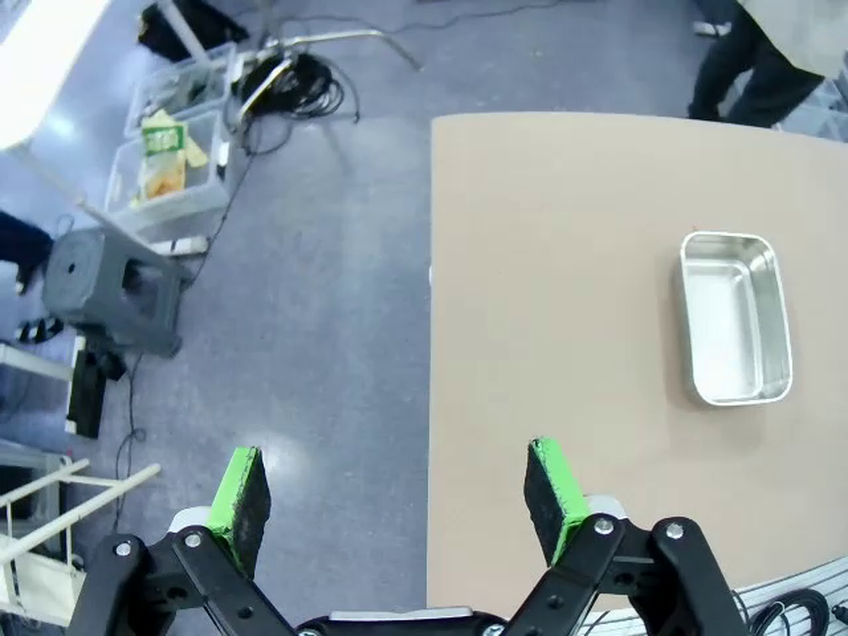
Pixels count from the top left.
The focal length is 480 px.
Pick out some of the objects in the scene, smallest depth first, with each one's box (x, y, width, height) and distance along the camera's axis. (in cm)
silver metal tray: [680, 232, 112, 175]; 47.1 cm
gray plastic stool: [42, 228, 150, 128]; 124.5 cm
clear plastic bin: [103, 111, 138, 120]; 161.8 cm
black cable coil: [240, 53, 104, 66]; 179.5 cm
clear plastic bin: [125, 42, 111, 97]; 180.1 cm
black bag: [138, 0, 111, 62]; 182.6 cm

